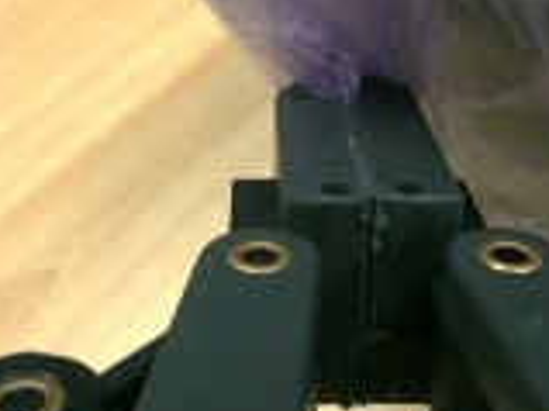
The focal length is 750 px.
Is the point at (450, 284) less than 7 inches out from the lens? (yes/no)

Yes.

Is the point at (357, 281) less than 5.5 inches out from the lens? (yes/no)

Yes.

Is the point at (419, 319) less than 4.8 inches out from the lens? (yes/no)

Yes.

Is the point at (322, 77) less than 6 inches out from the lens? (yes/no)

Yes.

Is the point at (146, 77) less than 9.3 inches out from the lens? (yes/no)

No.

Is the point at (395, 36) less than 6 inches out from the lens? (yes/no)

Yes.

